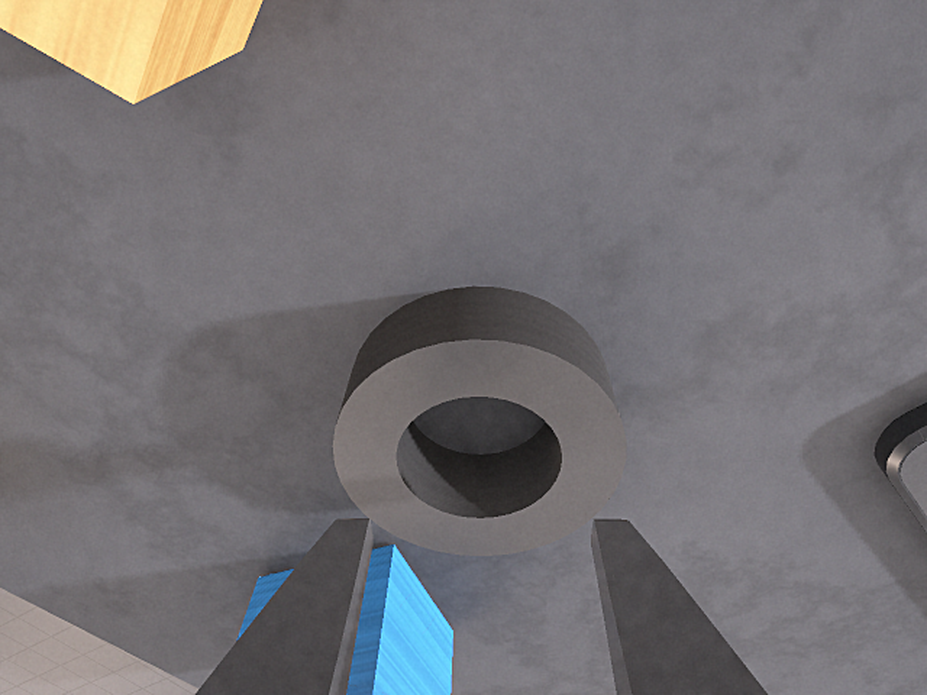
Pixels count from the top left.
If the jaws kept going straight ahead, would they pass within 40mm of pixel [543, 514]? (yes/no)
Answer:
Yes.
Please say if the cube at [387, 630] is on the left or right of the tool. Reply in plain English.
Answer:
I'd say left.
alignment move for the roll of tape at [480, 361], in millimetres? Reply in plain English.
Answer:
1mm to the left and 25mm up.
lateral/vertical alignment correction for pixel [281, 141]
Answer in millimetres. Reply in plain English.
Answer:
Go 35mm to the left and 58mm up.
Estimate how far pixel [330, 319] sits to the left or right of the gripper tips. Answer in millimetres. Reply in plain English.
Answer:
31mm to the left to line up with pixel [330, 319].
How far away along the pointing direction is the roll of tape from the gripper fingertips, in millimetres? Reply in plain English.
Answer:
It's 14mm.
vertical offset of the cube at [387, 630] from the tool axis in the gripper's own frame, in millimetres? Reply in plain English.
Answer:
Target offset 48mm down.
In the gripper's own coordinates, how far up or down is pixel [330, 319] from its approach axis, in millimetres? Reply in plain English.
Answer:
23mm up in the wrist view.
